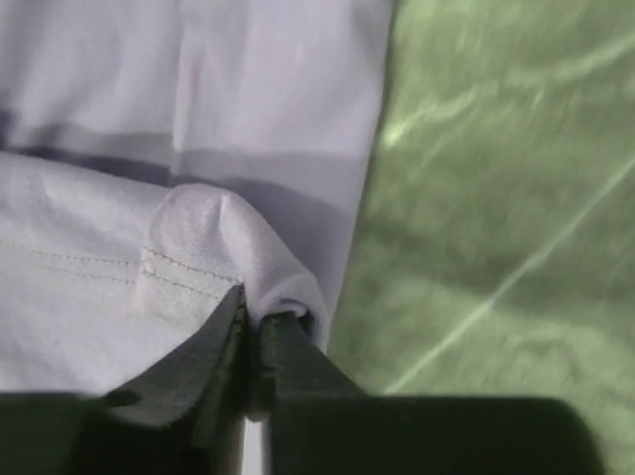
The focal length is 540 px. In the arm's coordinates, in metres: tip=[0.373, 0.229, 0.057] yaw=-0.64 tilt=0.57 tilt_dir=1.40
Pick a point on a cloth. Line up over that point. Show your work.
Cloth: at (102, 113)
Where the gripper would land: (288, 254)
Error right in the picture ≈ -0.065 m
Error up in the picture ≈ 0.042 m
Picture right, in the arm's axes = (cos(yaw), sin(yaw)) = (cos(-0.64), sin(-0.64)) = (0.802, -0.597)
Picture up, in the arm's axes = (-sin(yaw), cos(yaw)) = (0.597, 0.802)
Move = error right × picture right + error up × picture up = -0.065 × (0.802, -0.597) + 0.042 × (0.597, 0.802) = (-0.027, 0.072) m
Target = tip + move = (0.373, 0.229) + (-0.027, 0.072) = (0.346, 0.301) m
Length of the move = √((-0.027)² + 0.072²) = 0.077 m
Already lined up (within 0.02 m)? 0.077 ≥ 0.02, so no
